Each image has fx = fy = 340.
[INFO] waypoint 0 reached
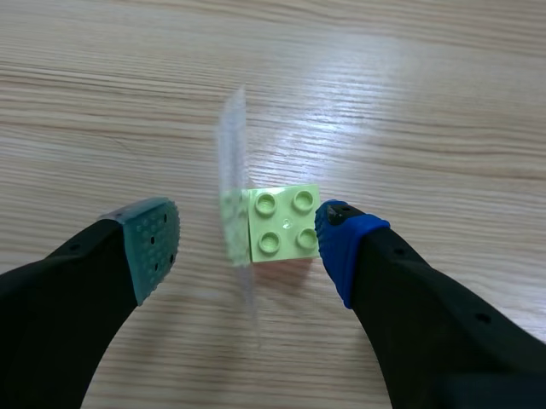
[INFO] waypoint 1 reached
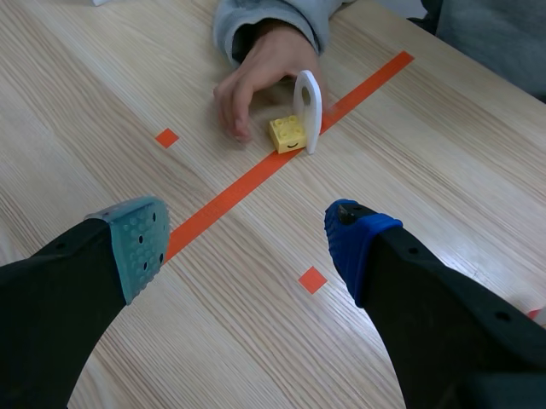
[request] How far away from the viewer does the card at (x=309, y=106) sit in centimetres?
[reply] 33 centimetres
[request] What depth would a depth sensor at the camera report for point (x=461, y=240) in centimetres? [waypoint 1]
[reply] 34 centimetres
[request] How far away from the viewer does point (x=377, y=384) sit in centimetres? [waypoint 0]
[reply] 17 centimetres
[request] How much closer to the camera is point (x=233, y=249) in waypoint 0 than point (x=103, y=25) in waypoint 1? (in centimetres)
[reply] 26 centimetres
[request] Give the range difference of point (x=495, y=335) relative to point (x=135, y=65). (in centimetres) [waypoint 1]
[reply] -35 centimetres
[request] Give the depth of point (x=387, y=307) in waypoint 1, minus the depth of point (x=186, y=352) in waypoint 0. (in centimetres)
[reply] -7 centimetres
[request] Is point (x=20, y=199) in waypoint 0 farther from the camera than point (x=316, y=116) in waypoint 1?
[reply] no
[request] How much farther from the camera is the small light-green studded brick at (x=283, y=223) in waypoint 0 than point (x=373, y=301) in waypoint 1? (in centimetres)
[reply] 5 centimetres
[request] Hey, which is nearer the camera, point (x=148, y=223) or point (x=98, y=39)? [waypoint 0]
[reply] point (x=148, y=223)
